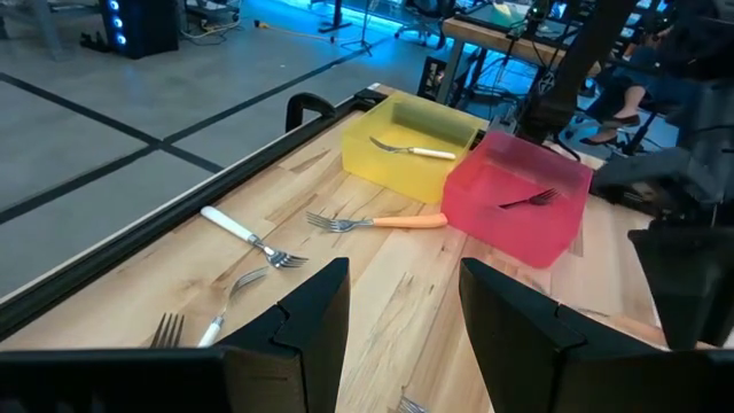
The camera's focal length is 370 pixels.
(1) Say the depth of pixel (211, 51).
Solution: 3.22 metres
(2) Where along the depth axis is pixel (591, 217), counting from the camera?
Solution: 0.64 metres
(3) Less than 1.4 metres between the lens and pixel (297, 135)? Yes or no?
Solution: yes
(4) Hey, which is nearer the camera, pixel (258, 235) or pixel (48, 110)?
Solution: pixel (258, 235)
